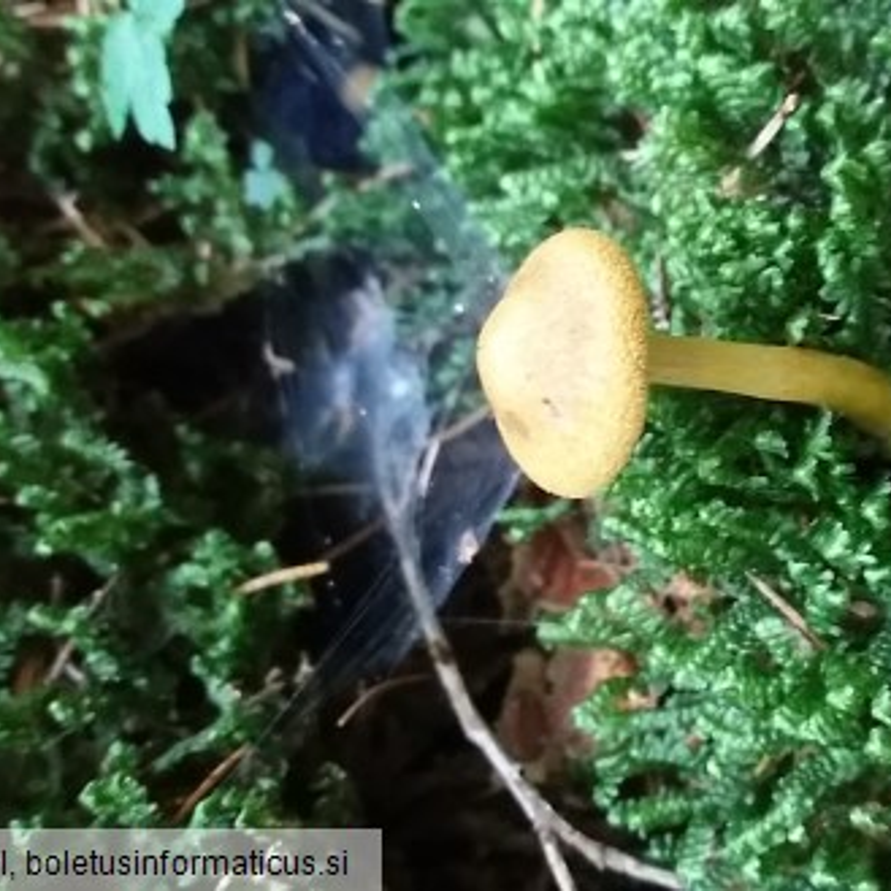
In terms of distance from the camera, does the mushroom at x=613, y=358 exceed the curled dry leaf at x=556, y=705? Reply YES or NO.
NO
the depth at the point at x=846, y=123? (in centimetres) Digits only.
33.3
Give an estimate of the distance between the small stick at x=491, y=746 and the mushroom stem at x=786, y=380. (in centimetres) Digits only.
7.7
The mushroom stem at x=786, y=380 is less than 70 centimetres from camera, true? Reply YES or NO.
YES
